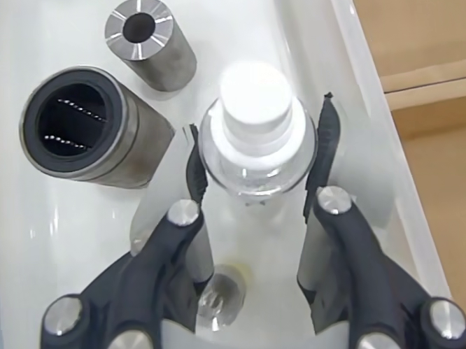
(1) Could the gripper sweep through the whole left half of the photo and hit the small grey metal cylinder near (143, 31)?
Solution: Yes
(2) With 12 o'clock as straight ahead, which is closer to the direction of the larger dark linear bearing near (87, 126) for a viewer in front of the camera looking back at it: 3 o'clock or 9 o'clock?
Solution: 3 o'clock
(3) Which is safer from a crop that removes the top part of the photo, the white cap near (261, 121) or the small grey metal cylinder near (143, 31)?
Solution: The white cap
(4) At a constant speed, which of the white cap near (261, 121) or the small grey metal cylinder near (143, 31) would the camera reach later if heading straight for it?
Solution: The small grey metal cylinder
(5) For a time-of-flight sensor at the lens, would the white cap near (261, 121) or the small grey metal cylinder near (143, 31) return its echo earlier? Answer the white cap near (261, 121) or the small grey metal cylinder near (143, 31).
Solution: The white cap
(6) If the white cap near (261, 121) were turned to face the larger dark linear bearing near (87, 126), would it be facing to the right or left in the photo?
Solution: Left
